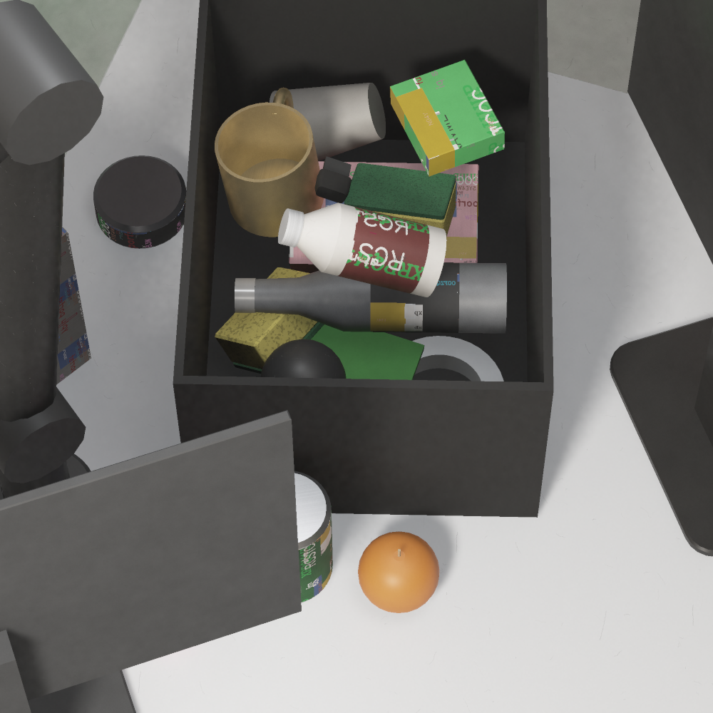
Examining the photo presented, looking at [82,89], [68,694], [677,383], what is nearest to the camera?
[82,89]

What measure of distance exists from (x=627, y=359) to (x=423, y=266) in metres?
0.261

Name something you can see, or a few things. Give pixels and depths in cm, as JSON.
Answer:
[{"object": "sponge", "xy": [404, 194], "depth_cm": 217.7}]

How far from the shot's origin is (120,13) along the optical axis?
338.2cm

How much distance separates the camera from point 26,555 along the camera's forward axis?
175.2 centimetres

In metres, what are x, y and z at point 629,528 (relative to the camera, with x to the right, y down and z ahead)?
(0.234, 0.148, 2.185)

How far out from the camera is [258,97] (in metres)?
2.336

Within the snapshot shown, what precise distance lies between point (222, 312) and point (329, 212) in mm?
242

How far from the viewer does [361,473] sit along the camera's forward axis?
212.8 centimetres

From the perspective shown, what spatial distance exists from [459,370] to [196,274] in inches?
10.75

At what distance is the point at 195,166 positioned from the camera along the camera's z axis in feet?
6.925

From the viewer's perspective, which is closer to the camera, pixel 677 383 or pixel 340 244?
pixel 340 244

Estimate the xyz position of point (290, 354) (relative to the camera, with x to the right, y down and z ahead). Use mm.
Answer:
(-55, -2, 2136)

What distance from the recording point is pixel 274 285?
216.6 centimetres

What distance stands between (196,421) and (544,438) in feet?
0.928

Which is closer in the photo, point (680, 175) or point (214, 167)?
point (680, 175)

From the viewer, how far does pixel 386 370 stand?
2.222 metres

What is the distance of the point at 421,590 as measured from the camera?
2.104 meters
